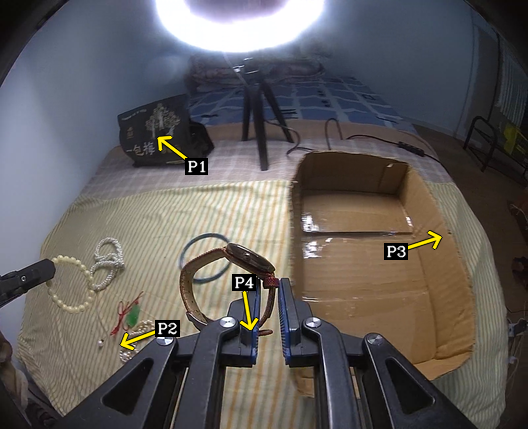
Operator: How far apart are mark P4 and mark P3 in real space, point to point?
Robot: 22.6 centimetres
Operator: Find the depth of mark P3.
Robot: 16.8 centimetres
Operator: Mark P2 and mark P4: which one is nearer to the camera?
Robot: mark P4
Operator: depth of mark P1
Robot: 34.8 centimetres
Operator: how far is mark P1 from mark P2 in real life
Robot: 37.4 centimetres
